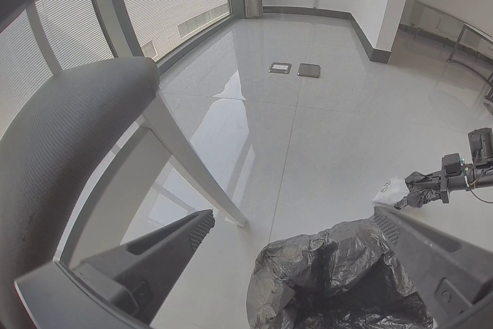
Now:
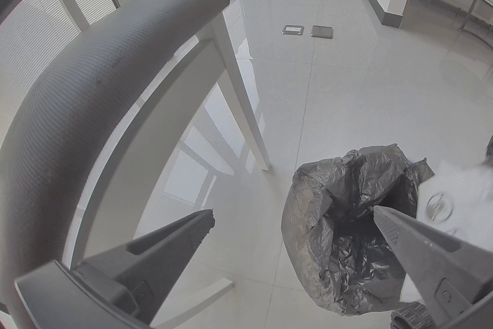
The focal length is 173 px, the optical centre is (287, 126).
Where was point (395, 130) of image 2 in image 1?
[383, 179]
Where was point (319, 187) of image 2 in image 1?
[281, 278]
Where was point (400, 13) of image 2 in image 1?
[389, 48]
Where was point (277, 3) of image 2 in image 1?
[267, 37]
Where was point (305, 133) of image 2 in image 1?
[285, 186]
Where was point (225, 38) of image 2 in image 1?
[166, 125]
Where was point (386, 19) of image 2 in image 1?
[375, 56]
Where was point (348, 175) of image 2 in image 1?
[316, 263]
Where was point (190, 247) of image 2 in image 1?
on the gripper
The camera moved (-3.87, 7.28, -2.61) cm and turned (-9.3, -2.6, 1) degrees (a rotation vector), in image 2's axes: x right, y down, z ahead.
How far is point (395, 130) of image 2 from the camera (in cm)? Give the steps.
Match in image 1: (383, 179)
Lens distortion: too large to triangulate
Depth by eye ≈ 54.3 cm
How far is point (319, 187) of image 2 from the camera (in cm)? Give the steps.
Match in image 1: (281, 278)
Lens distortion: too large to triangulate
Depth by eye ≈ 22.4 cm
